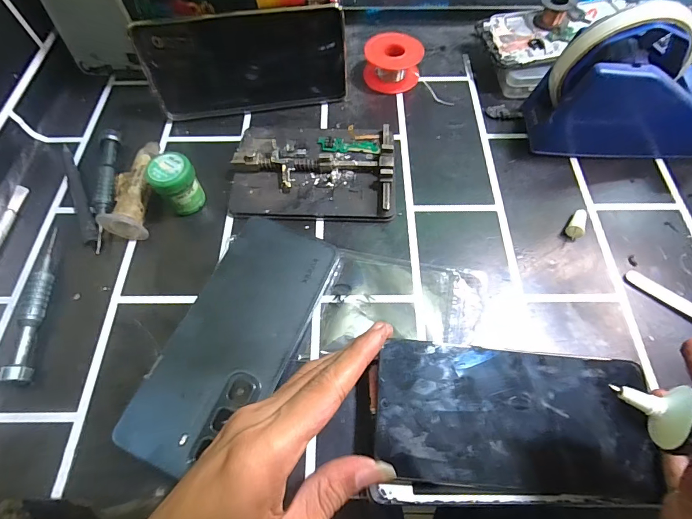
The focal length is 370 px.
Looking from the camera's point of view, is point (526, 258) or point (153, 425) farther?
point (526, 258)

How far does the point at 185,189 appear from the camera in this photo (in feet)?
0.867

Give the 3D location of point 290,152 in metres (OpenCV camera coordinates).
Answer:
(-0.044, -0.085, 0.291)

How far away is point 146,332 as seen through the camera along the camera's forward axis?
0.802 feet

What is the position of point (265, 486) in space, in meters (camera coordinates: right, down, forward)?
(-0.031, 0.087, 0.140)

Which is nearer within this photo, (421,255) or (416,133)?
(421,255)

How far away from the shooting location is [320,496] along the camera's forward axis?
16.6 cm

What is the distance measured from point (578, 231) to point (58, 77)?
48.3 centimetres

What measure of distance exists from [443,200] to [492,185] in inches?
1.69

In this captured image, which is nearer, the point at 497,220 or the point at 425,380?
the point at 425,380

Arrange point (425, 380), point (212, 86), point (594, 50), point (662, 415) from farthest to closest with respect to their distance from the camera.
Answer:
1. point (212, 86)
2. point (594, 50)
3. point (425, 380)
4. point (662, 415)

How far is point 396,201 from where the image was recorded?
291 millimetres

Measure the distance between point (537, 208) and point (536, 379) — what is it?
5.38 inches

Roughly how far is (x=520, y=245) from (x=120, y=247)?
0.987ft

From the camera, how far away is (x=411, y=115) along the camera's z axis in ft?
1.099

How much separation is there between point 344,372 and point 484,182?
0.686 feet

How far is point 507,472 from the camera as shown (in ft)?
0.641

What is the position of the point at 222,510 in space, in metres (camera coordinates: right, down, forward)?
(-0.047, 0.095, 0.138)

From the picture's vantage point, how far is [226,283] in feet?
0.821

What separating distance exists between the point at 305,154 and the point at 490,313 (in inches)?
7.42

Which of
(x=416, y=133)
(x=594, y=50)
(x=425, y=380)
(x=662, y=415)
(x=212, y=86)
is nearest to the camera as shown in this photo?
(x=662, y=415)

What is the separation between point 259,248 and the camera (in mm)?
263

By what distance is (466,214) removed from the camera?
0.288 metres
